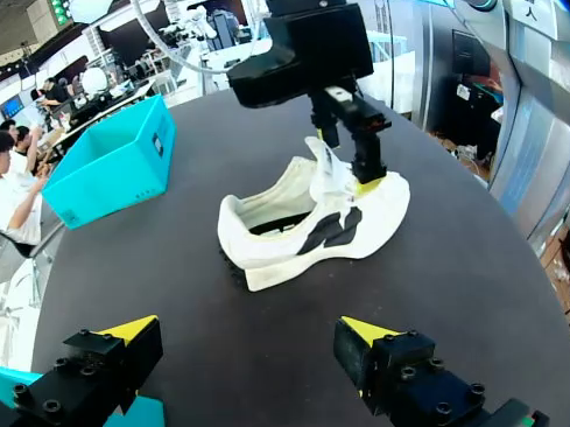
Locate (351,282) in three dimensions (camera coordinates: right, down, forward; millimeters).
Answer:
(88, 88, 305)

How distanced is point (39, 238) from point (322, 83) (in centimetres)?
167.1

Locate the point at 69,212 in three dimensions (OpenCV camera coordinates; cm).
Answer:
(-50.5, -1.0, 42.0)

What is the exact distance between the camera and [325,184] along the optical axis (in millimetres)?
266

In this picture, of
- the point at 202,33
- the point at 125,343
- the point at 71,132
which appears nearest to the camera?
the point at 125,343

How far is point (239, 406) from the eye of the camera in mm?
208

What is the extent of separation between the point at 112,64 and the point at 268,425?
6.844 m

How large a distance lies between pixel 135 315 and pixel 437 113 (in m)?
2.326

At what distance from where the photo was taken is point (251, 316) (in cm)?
28.8

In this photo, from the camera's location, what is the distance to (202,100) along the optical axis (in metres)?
0.900

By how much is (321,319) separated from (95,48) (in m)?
7.310

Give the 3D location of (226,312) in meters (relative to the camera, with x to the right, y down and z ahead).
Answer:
(-0.073, 0.127, 0.293)

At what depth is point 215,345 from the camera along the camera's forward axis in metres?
0.262

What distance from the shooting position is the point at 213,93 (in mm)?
939

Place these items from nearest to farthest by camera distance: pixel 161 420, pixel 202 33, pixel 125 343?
1. pixel 125 343
2. pixel 161 420
3. pixel 202 33

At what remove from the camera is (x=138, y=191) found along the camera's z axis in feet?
1.513

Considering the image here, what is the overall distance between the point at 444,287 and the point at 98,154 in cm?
98.7

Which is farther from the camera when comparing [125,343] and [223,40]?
[223,40]

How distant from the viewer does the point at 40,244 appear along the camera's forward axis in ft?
3.026

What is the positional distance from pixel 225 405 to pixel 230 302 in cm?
13.6

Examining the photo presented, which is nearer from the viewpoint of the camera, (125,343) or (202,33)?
(125,343)

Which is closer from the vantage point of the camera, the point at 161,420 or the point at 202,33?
the point at 161,420

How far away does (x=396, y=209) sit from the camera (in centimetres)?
32.1
